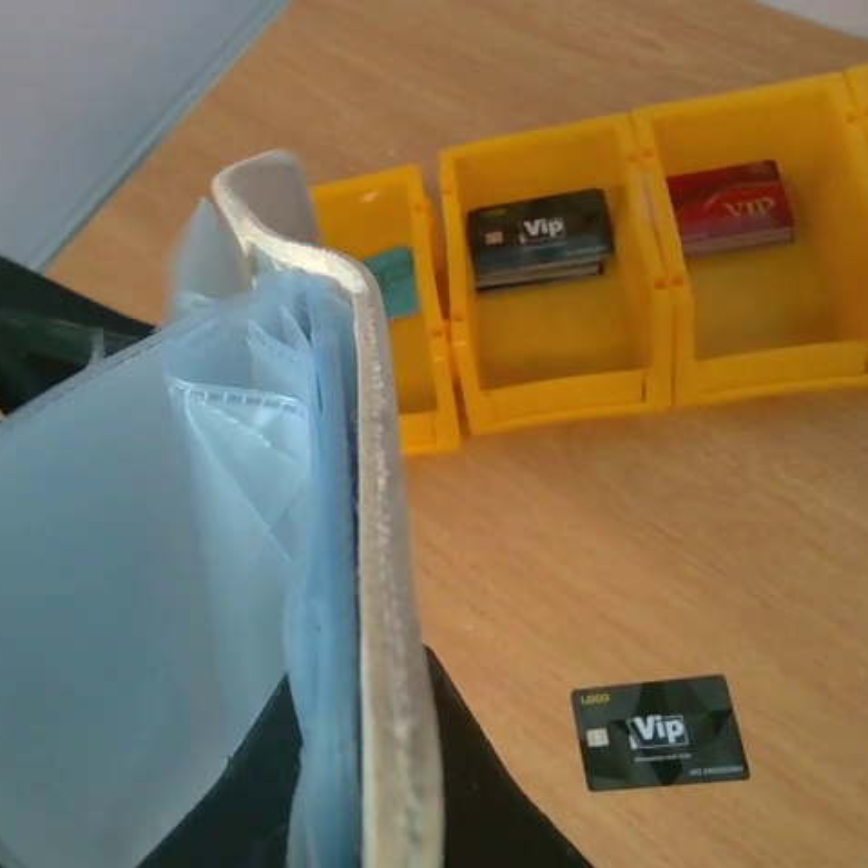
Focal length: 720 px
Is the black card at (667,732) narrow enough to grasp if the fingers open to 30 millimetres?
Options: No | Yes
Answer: No
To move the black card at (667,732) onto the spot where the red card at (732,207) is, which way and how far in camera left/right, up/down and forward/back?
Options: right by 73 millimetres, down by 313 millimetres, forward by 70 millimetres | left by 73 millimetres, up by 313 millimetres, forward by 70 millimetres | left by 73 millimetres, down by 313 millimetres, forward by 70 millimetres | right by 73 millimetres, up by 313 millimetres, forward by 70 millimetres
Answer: right by 73 millimetres, up by 313 millimetres, forward by 70 millimetres
